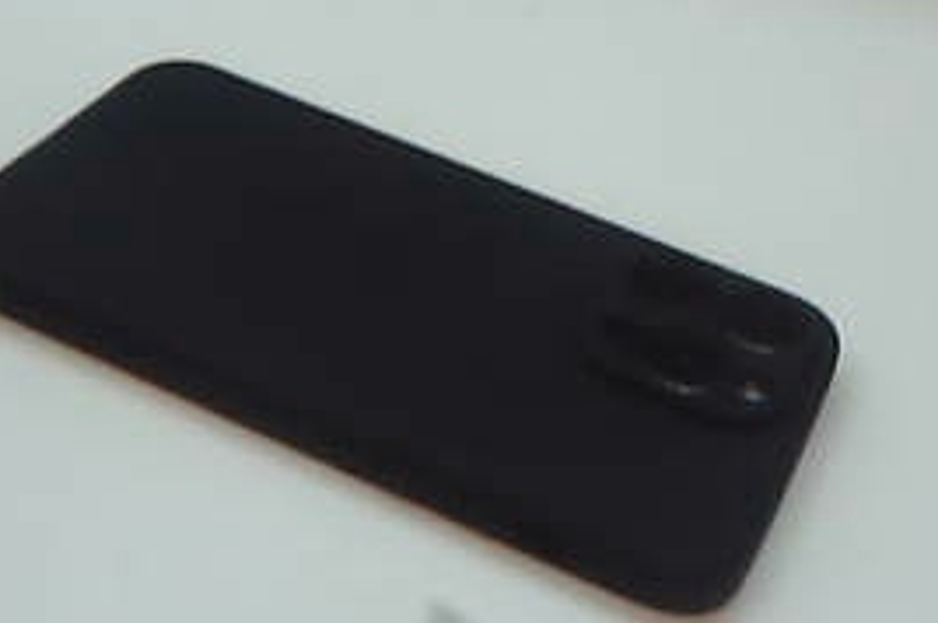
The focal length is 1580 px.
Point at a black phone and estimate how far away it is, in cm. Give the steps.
Pixel: (547, 376)
Edges: (25, 152), (784, 478)
Size in the image = sqrt((784 - 25)**2 + (478 - 152)**2) = 826 px
Real size ~ 16.1 cm
Distance = focal length * real size / size in the image = 1580 * 16.1 / 826 = 30.8 cm
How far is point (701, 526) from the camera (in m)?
0.264
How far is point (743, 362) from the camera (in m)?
0.295
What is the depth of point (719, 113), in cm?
38.2
